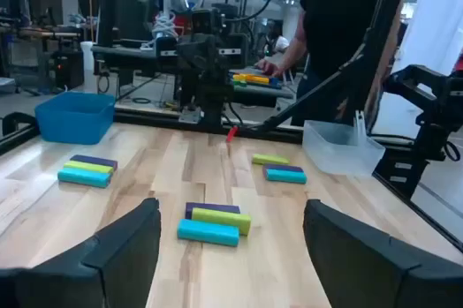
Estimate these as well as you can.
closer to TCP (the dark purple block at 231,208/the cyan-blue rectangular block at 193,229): The cyan-blue rectangular block
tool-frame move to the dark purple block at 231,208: Right: 0.9 in / down: 5.6 in / forward: 10.0 in
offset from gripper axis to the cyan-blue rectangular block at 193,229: Left: 1.1 in / down: 5.6 in
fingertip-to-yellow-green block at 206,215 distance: 10.4 in
